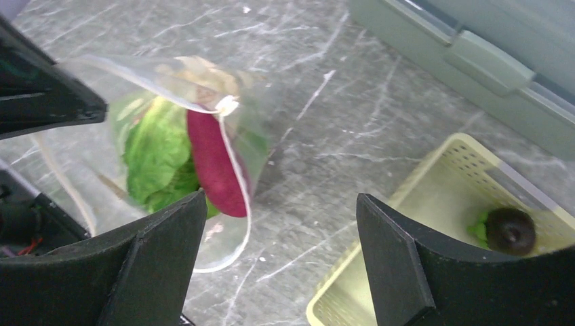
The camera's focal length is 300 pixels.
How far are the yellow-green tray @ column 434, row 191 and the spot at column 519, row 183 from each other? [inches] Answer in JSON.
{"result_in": 4.2}
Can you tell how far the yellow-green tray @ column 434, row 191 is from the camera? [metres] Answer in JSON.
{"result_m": 0.431}
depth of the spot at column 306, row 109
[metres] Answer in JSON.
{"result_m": 0.459}
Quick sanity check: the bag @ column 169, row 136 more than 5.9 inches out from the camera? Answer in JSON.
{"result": true}
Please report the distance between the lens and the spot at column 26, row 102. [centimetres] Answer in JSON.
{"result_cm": 16.9}
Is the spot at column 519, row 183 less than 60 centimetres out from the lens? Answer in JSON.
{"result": true}
